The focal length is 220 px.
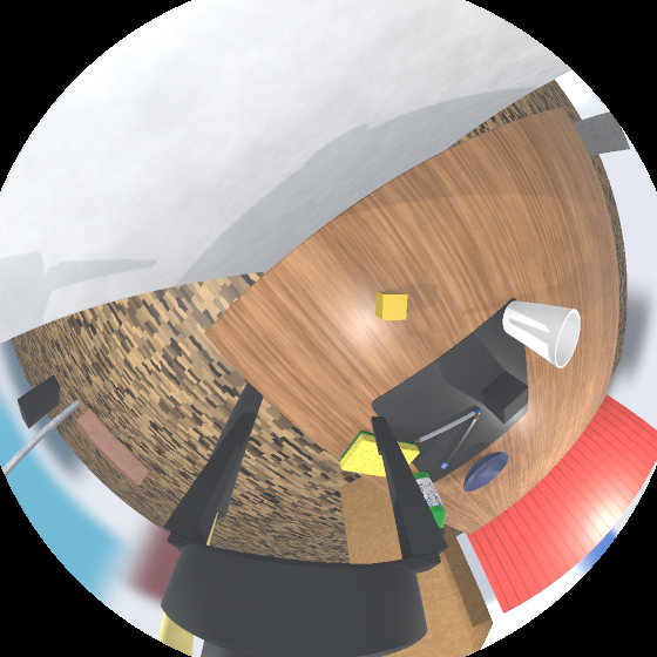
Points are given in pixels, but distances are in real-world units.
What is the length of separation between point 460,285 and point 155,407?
1.700 metres

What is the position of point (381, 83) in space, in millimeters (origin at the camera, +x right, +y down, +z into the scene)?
(52, -238, 115)

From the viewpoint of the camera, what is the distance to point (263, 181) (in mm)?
201

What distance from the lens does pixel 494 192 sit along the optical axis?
0.701 feet

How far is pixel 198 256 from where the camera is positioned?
9.82 inches

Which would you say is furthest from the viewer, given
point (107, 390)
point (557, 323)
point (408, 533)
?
point (107, 390)

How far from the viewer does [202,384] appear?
107.4cm

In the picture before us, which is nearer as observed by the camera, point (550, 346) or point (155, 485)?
point (550, 346)

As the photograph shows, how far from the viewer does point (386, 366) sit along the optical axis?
27.4 centimetres

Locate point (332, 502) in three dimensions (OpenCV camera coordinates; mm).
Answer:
(34, 1453, 1448)

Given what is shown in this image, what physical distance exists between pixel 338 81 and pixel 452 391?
0.395m

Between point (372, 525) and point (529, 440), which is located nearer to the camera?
point (529, 440)

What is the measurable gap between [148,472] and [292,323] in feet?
8.114

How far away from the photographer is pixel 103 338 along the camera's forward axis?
0.952m

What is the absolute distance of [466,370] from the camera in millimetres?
284

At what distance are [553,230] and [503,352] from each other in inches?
10.37

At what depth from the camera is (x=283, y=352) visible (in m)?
0.260
